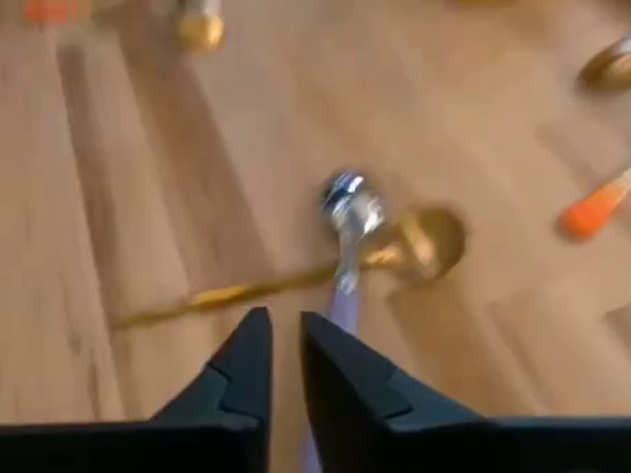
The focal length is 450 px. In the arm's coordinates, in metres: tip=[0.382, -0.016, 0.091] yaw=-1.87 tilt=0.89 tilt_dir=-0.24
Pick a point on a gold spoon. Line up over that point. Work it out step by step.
Gold spoon: at (624, 64)
Going straight down, the gripper lands at: (291, 410)
Error right in the image ≈ 0.203 m
Error up in the image ≈ 0.189 m
Image right, in the arm's axes = (cos(yaw), sin(yaw)) = (cos(-1.87), sin(-1.87)) = (-0.295, -0.956)
Image up, in the arm's axes = (-sin(yaw), cos(yaw)) = (0.956, -0.295)
Move = error right × image right + error up × image up = 0.203 × (-0.295, -0.956) + 0.189 × (0.956, -0.295) = (0.121, -0.250) m
New position = tip + move = (0.382, -0.016) + (0.121, -0.250) = (0.503, -0.266) m
Length of the move = √(0.121² + (-0.250)²) = 0.278 m
Lined up before the move (within 0.02 m)? 0.278 ≥ 0.02, so no
